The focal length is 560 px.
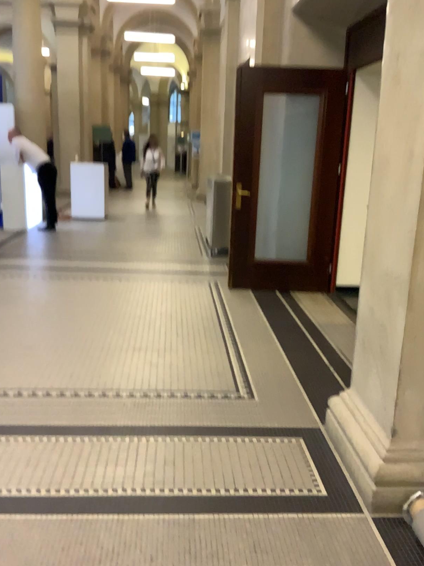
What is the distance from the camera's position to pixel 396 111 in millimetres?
2279

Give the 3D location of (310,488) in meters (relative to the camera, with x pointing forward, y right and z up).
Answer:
(2.46, 0.43, -0.90)

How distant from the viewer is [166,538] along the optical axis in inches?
84.5

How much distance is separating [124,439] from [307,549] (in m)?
1.07

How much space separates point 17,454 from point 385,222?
2.01 metres

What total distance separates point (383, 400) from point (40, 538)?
1497 millimetres

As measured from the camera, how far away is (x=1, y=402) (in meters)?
3.15

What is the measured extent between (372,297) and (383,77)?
961mm

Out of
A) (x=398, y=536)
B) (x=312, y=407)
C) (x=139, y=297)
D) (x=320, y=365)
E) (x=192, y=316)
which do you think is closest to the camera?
(x=398, y=536)

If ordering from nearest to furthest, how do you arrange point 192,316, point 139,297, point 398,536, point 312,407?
point 398,536, point 312,407, point 192,316, point 139,297

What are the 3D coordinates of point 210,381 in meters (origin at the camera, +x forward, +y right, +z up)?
(3.44, -0.01, -0.60)

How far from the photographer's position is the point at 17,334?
4.08m

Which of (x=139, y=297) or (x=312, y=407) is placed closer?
(x=312, y=407)

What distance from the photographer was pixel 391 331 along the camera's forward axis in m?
2.36

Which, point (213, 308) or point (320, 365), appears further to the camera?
point (213, 308)

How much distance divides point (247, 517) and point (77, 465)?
830 mm

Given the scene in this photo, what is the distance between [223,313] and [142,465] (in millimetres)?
2040

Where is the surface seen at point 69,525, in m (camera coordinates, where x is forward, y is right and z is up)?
(2.17, -0.55, -0.93)

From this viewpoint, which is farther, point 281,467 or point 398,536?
point 281,467

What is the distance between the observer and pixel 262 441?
2830mm

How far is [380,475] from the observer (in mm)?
2330

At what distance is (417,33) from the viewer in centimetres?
211

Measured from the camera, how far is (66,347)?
12.8 ft
